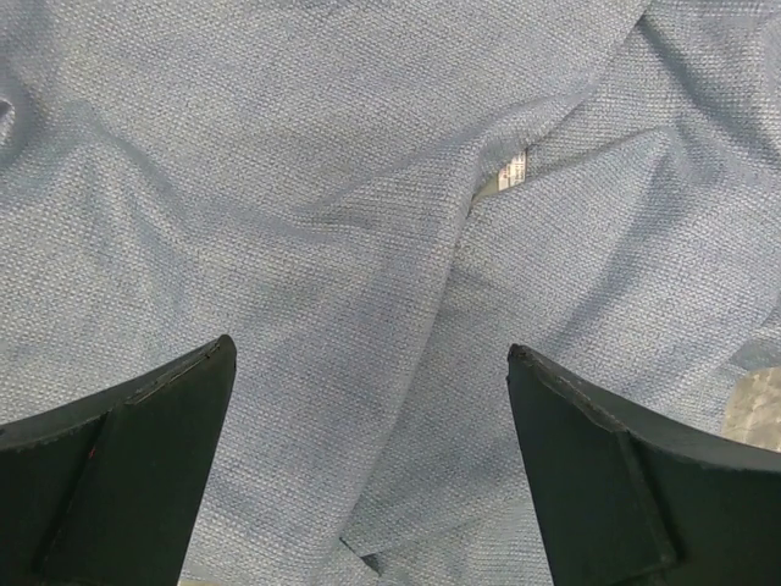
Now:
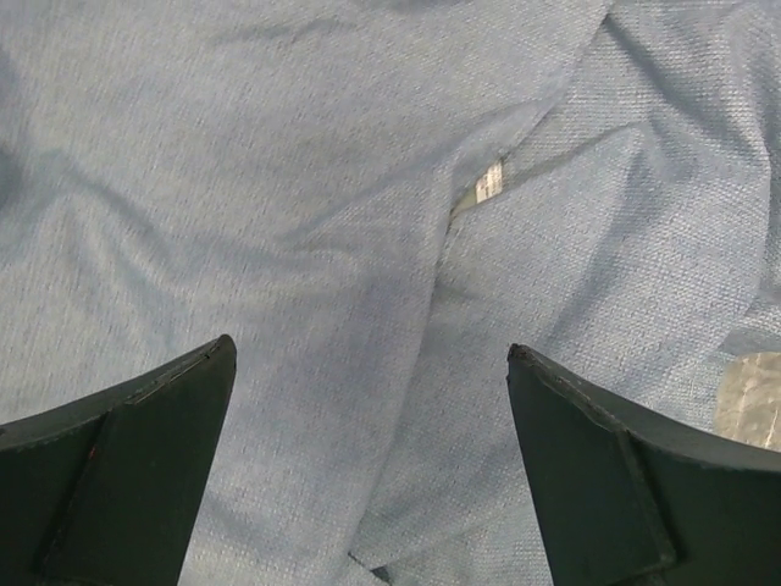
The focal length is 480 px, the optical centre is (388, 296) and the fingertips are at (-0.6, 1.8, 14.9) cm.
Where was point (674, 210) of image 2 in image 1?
[697, 213]
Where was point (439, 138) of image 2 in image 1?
[466, 123]
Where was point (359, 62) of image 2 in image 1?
[393, 41]
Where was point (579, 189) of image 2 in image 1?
[602, 187]
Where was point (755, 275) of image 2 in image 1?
[775, 286]
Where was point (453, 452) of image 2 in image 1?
[455, 442]
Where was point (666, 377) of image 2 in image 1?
[679, 381]
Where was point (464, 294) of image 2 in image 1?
[479, 281]
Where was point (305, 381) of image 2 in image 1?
[312, 355]
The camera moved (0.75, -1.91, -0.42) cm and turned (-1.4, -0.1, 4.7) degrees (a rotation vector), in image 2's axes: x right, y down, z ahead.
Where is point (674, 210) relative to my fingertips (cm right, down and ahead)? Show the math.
Same point in image 1: (697, 213)
Lens distortion: small
With the camera's turn undone = (697, 213) rotated by (1.4, 0.1, -4.7) degrees = (691, 175)
Disparity in y = 175 - 210 = -35 px
Pixels from centre = 175 - 296 = -121 px
Depth = (focal length · move down - pixels from centre · move ahead) / disparity = (480 · (-1.91) - (-121) · (-0.42)) / (-35) = (-916.8 - 50.82) / (-35) = -967.62 / (-35) = 27.6 cm
Right of the camera ≈ 16.6 cm
Down from the camera ≈ -5.0 cm
From the fingertips = (right, down, depth) - fingertips = (16.6, -5.0, 27.6) - (-0.6, 1.8, 14.9) = (17.2, -6.8, 12.7) cm
If I closed now, would that point be between the fingertips? no
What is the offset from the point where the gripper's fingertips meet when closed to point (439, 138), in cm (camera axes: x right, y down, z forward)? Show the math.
Same point in image 1: (466, 123)
Lens distortion: small
With the camera's turn undone = (466, 123) rotated by (1.4, 0.1, -4.7) degrees = (453, 104)
Disparity in y = 104 - 138 = -34 px
Pixels from centre = 104 - 296 = -192 px
Depth = (focal length · move down - pixels from centre · move ahead) / disparity = (480 · (-1.91) - (-192) · (-0.42)) / (-34) = (-916.8 - 80.64) / (-34) = -997.44 / (-34) = 29.3 cm
Right of the camera = (x - centre x) · depth / focal length = (439 - 388) · 29.3 / 480 = 3.1 cm
Down from the camera = (y - centre y) · depth / focal length = (138 - 296) · 29.3 / 480 = -9.6 cm
From the fingertips = (right, down, depth) - fingertips = (3.1, -9.6, 29.3) - (-0.6, 1.8, 14.9) = (3.7, -11.4, 14.4) cm
If I closed now, would that point be between the fingertips? no
